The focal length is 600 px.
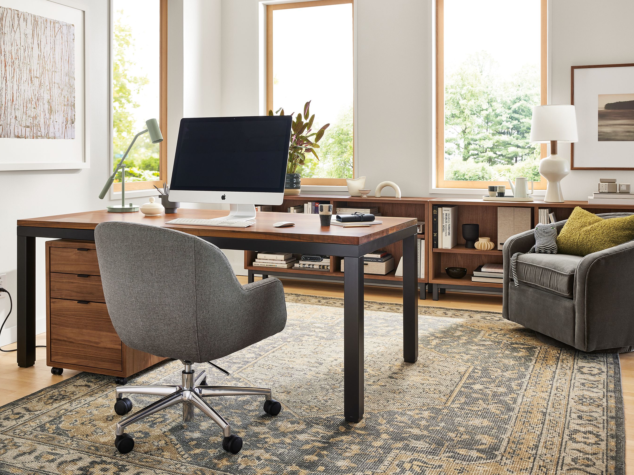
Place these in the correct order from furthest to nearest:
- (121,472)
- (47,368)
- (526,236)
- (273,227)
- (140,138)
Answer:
(140,138), (526,236), (47,368), (273,227), (121,472)

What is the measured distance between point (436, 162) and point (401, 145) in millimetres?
333

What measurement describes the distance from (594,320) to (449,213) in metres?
1.63

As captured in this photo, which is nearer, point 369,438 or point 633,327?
point 369,438

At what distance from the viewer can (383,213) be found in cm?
506

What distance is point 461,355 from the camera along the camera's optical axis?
323cm

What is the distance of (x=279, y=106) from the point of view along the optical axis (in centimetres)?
562

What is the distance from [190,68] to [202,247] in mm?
3554

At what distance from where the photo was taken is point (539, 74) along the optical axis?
470cm

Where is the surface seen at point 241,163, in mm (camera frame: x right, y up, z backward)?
(-360, 353, -2870)

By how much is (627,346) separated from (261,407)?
2.06 m

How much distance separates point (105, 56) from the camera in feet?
13.5

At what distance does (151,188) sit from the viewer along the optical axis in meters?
4.86

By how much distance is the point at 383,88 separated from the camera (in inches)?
199

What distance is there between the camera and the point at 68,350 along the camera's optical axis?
2.94m

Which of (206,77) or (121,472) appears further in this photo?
(206,77)

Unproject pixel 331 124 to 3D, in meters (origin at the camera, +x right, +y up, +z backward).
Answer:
(0.13, 1.03, -5.40)

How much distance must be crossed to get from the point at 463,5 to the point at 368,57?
880 mm

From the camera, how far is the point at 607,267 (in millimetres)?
3084

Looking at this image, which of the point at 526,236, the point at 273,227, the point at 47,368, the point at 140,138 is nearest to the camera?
the point at 273,227

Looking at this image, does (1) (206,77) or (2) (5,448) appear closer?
(2) (5,448)

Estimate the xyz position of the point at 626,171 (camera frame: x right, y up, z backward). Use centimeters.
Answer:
(230, 49, -438)

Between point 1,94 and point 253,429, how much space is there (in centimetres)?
239
